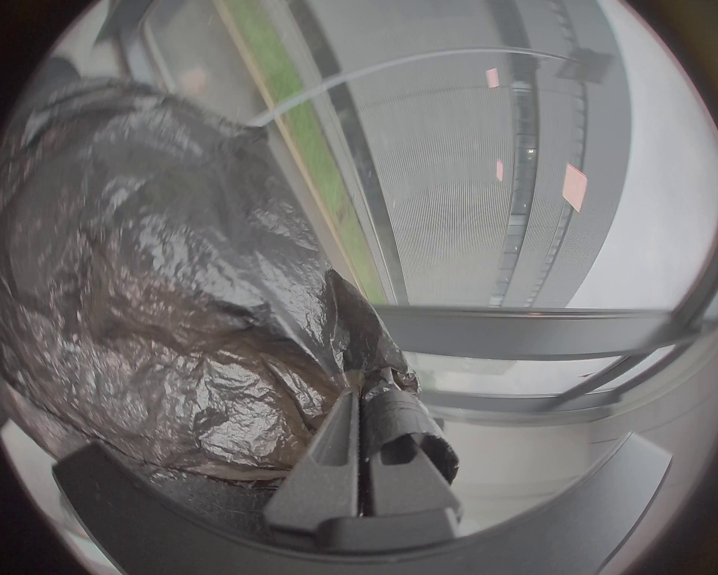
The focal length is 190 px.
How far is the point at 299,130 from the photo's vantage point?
1.126ft
